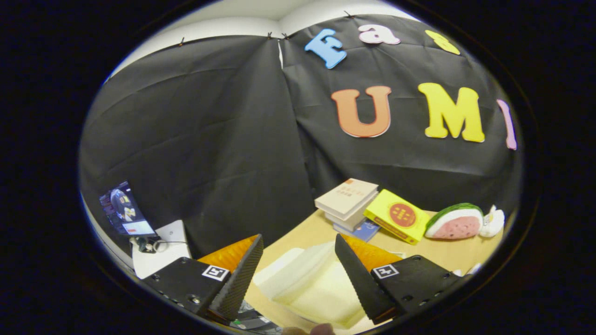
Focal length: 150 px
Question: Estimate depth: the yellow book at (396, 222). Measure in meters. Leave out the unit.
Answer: 0.416

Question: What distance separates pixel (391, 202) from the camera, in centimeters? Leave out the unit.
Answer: 49.7

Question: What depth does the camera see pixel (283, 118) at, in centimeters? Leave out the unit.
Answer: 82.0

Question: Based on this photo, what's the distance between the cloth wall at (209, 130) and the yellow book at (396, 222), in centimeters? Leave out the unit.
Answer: 90.7

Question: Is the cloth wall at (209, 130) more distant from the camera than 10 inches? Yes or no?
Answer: Yes.

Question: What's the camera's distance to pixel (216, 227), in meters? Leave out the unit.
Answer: 0.681

